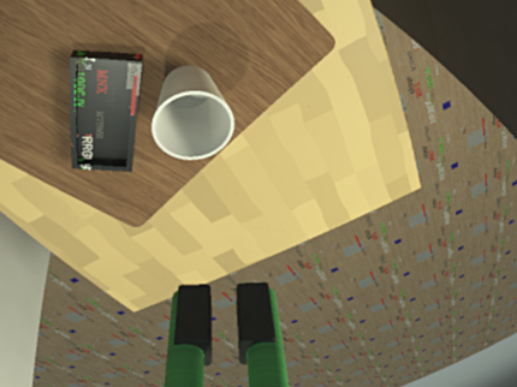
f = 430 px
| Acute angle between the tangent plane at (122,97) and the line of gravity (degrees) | 90 |
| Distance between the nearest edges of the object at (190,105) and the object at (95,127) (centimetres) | 2 |
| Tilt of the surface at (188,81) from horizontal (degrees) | 81 |
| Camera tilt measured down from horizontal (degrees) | 45 |
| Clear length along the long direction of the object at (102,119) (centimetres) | 13 |
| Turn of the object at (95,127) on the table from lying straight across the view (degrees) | 75 |
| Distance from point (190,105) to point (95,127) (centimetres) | 11 |
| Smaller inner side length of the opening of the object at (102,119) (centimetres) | 6 |
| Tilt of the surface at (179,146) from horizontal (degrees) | 81 |
